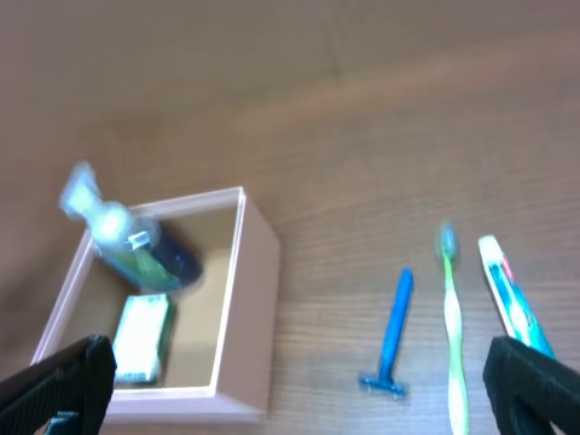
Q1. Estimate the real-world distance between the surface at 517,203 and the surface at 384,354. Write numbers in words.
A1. twenty-one centimetres

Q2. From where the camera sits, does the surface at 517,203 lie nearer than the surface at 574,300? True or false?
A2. false

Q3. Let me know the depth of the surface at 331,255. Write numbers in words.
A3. forty-three centimetres

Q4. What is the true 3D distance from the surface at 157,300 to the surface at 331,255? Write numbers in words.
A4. twenty centimetres

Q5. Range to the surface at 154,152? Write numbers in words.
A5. sixty-eight centimetres

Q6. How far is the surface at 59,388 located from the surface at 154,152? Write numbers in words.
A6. sixty-four centimetres

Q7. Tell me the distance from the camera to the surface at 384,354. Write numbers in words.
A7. thirty-four centimetres

